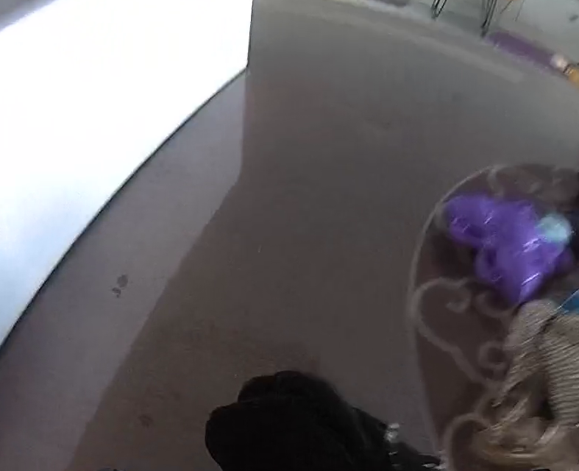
Q: what depth is the spot at column 449, row 350 at
No need to be exact. Don't use digits.
A: six inches
Q: The spot at column 543, row 100 — depth? No need to be exact. Don't use digits.
A: thirteen inches
Q: distance camera the spot at column 235, row 310
No need to be exact. Don't use digits.
A: six inches
Q: Camera distance of the spot at column 230, row 330? No need to be exact. Don't use digits.
A: six inches
Q: Roughly how far is the spot at column 449, row 350 from the spot at column 323, row 313 in the actual scene? No need to be exact. Don't use digits.
A: two inches
Q: how much further is the spot at column 261, row 35 than the spot at column 328, row 201 from the cam
No need to be exact. Don't use digits.
A: five inches
